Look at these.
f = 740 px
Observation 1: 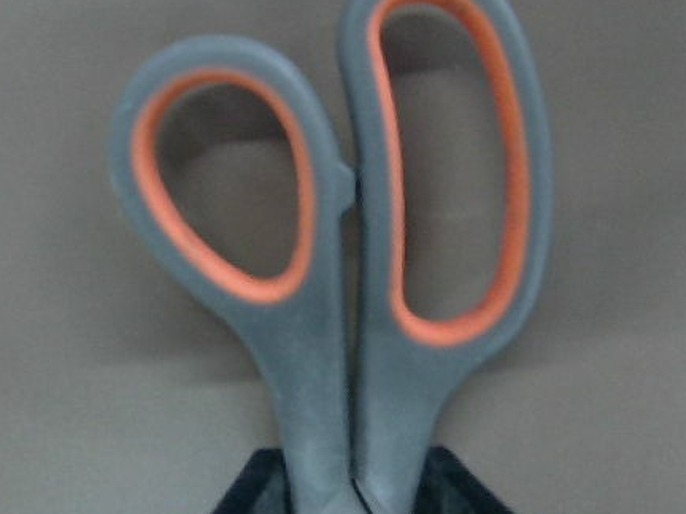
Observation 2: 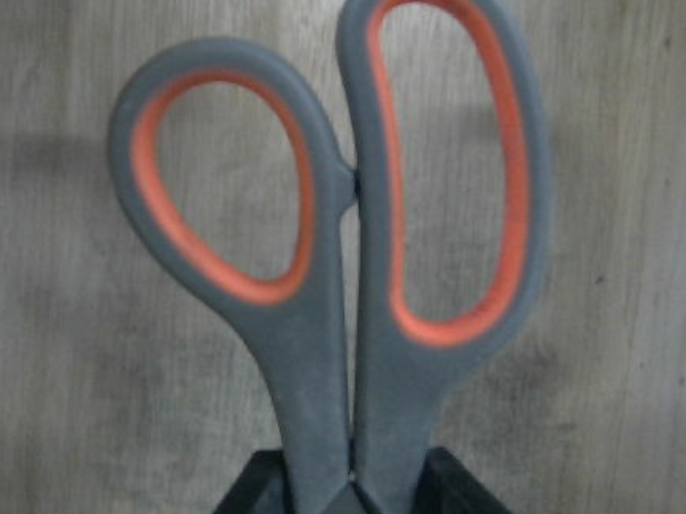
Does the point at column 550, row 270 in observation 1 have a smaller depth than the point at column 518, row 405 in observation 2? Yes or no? yes
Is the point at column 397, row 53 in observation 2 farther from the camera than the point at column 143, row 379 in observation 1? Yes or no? yes
